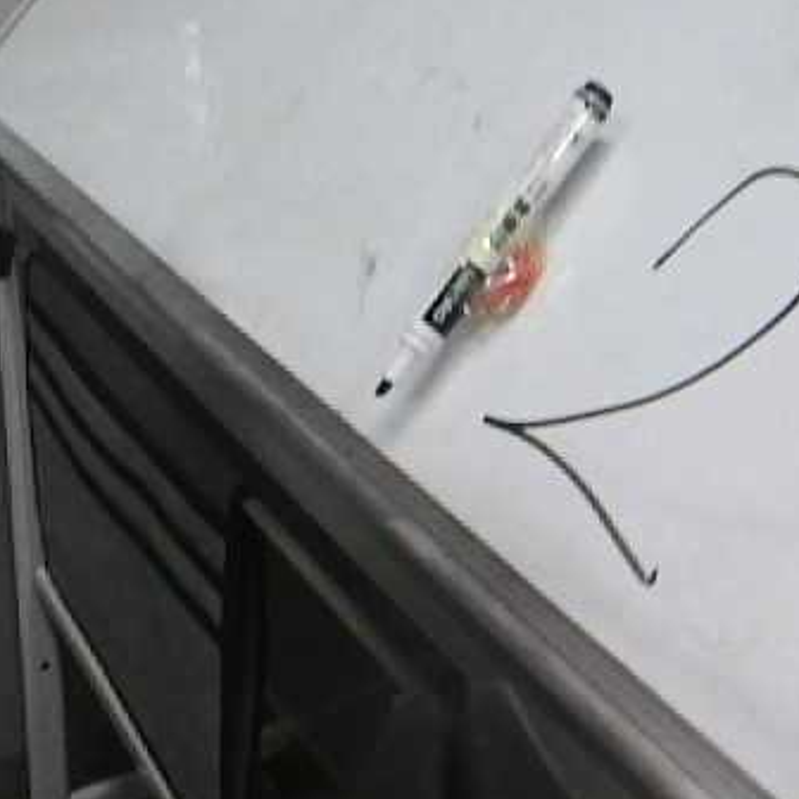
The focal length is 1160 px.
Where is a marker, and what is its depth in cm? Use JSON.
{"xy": [491, 241], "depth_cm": 42.5}
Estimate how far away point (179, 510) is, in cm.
72.2
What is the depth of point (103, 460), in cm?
83.1
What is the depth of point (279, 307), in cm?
52.2
